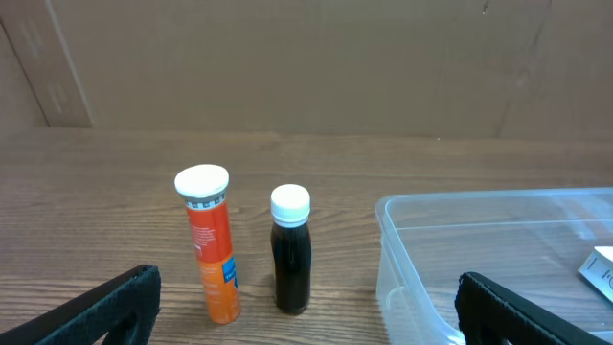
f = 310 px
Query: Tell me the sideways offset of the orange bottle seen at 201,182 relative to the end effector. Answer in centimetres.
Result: left: 6.7
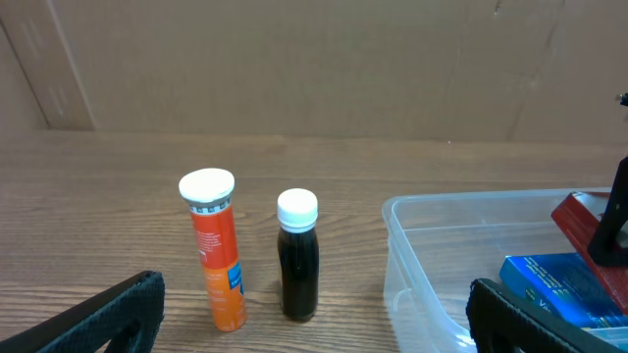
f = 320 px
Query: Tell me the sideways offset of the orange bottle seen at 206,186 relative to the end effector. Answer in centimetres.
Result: left: 6.8
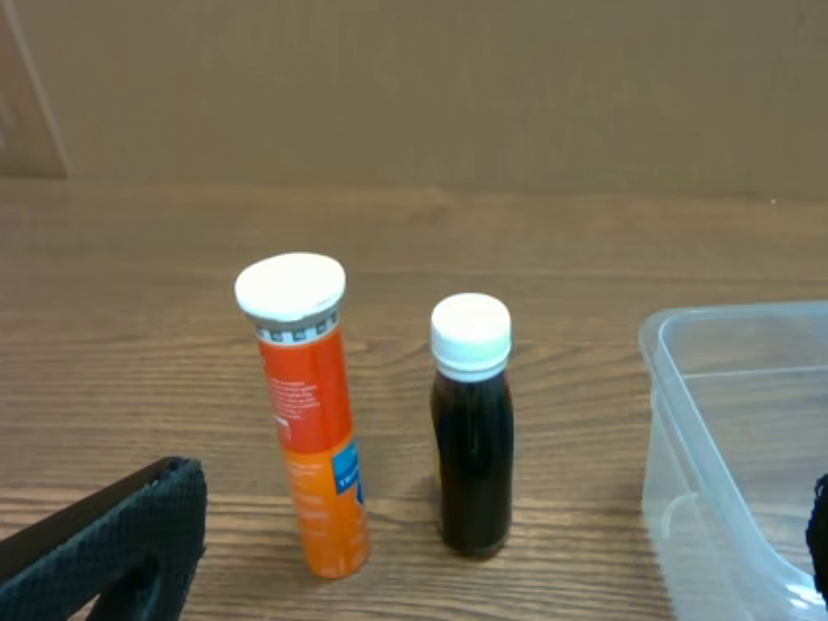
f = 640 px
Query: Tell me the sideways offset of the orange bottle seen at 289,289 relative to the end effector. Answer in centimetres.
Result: left: 6.8
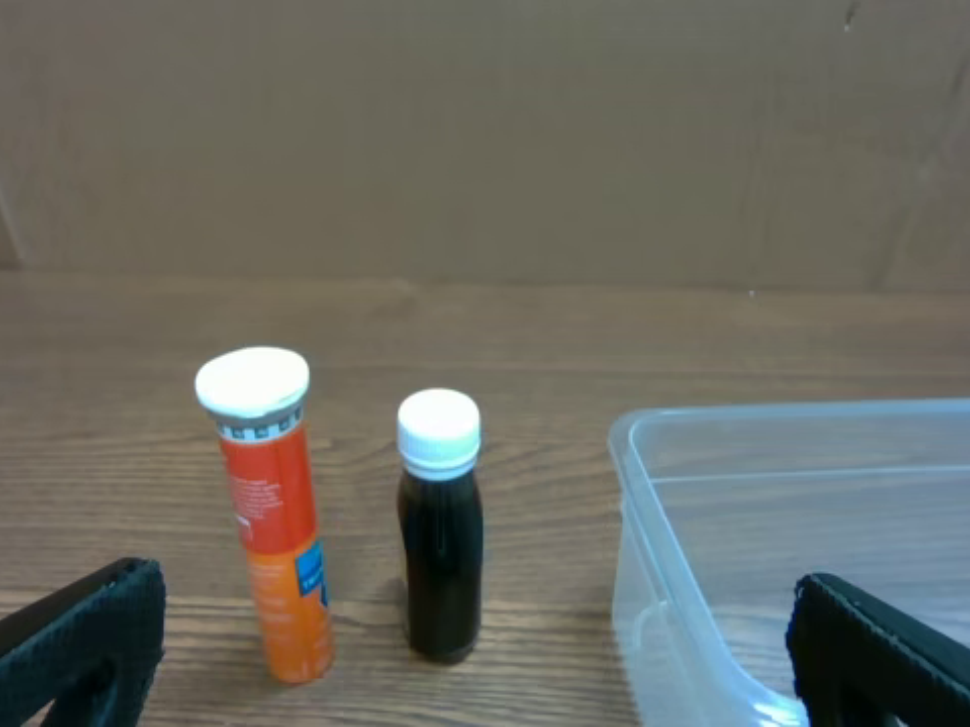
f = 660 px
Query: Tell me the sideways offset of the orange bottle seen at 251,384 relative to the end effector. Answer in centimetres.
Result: left: 6.7
